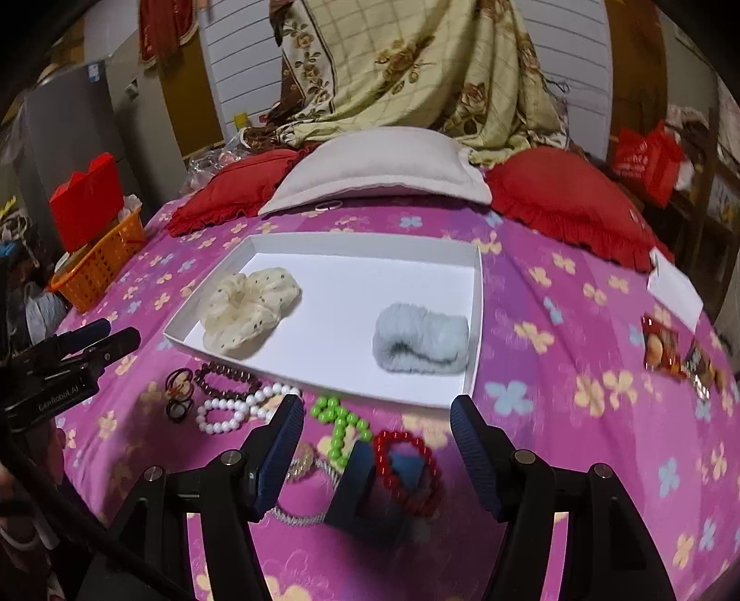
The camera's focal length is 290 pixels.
Which direction word would mislead someone about where the pale blue fuzzy scrunchie at (423, 342) is relative to the cream dotted scrunchie at (248, 305), right or left?
left
If this photo is mirrored horizontally, which side of the pale blue fuzzy scrunchie at (423, 342) will the cream dotted scrunchie at (248, 305) be on, right or left?
right
